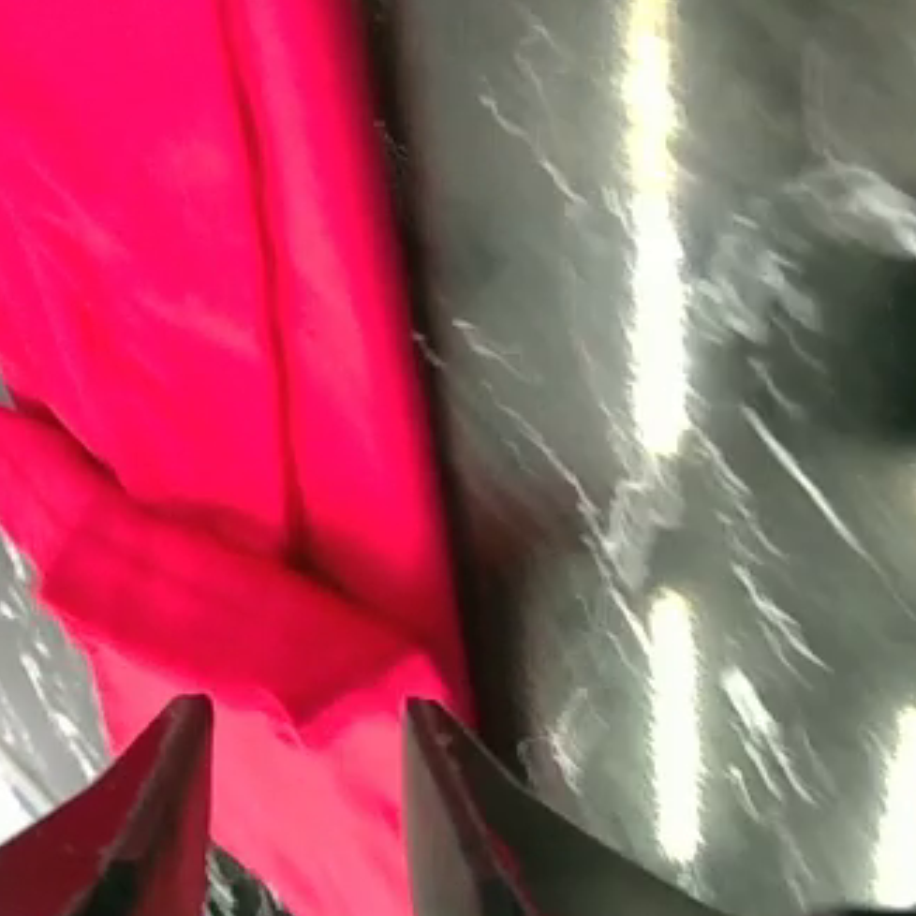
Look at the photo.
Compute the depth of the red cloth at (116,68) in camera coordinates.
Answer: Around 19.5 centimetres.
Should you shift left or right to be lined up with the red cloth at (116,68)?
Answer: Left, as far as I can tell.
